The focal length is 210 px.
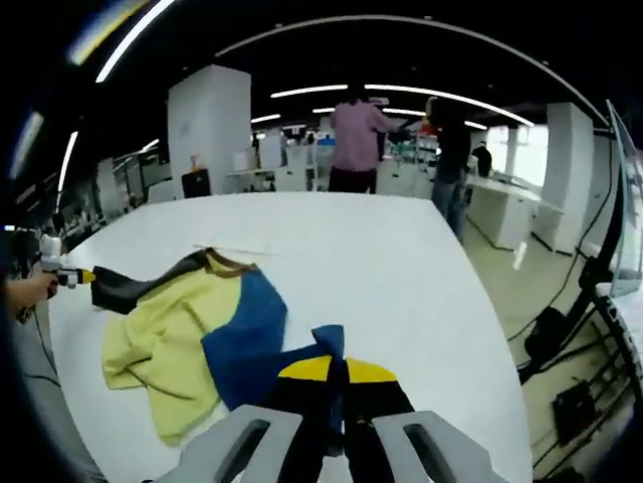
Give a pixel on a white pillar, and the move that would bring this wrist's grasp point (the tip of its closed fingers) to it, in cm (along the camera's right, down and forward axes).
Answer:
(209, 131), offset (-167.5, -176.7, 200.5)

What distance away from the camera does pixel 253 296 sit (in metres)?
0.337

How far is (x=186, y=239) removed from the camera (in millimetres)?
575

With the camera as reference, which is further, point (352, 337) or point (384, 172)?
point (384, 172)

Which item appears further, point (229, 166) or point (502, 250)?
point (229, 166)

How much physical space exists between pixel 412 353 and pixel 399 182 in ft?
6.993

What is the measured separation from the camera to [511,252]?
2.062 metres

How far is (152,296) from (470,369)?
1.834ft

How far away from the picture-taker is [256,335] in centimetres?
25.4

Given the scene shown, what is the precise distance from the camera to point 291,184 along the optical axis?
232.5 centimetres

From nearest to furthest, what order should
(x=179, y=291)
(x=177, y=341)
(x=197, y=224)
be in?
(x=177, y=341) → (x=179, y=291) → (x=197, y=224)

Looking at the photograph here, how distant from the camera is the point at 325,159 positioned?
218.2cm

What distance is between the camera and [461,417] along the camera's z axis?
6.02 inches

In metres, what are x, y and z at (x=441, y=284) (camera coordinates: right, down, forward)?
(0.205, 0.048, 0.365)

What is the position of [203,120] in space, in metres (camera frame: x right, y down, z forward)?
(-1.749, -1.866, 2.025)

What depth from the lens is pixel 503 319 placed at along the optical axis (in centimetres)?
119.7

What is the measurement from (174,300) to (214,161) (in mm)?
2855

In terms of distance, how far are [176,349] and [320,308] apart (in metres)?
0.240
